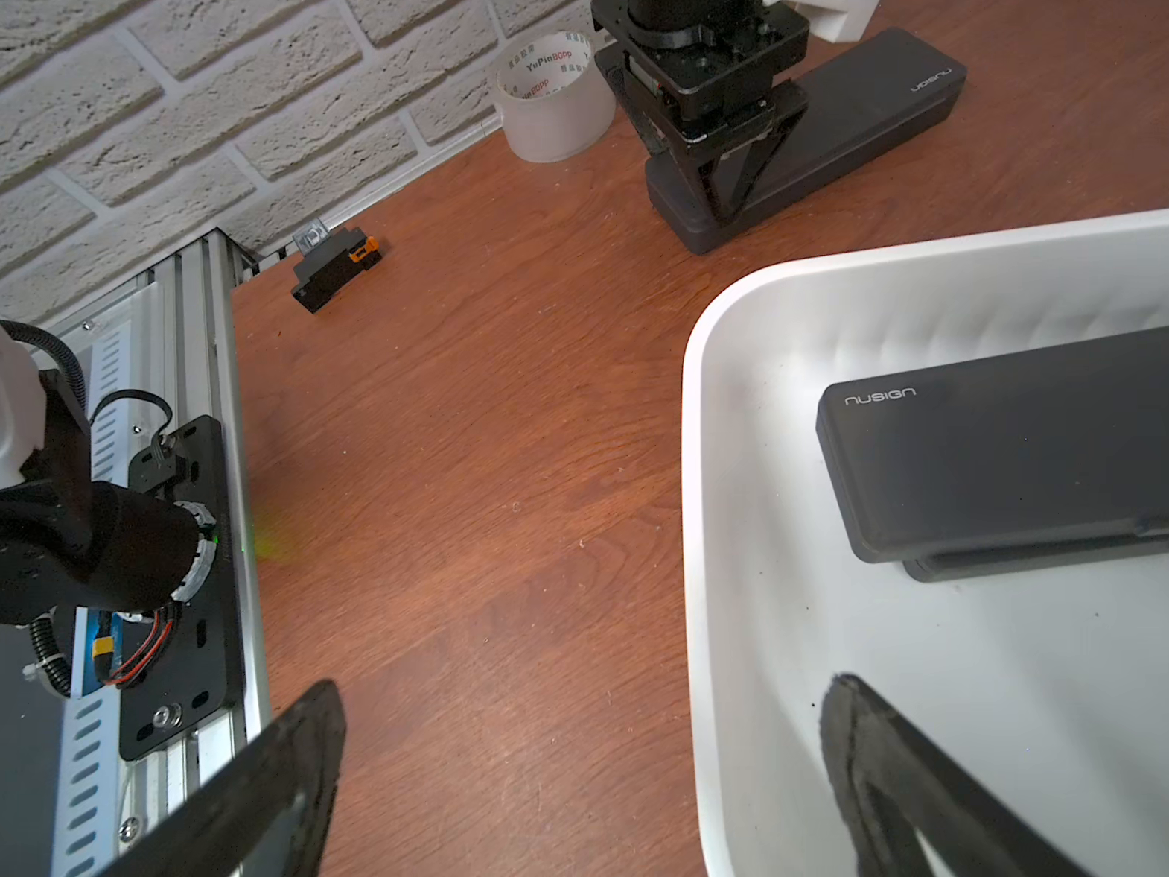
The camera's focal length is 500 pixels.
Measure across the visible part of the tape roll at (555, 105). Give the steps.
True span ~ 10.7 cm
Edges: (528, 35), (573, 153)
Span in pixels = sqrt((573 - 528)**2 + (153 - 35)**2) = 126 px
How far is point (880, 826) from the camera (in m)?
0.085
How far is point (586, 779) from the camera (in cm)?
22.7
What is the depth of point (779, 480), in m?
0.256
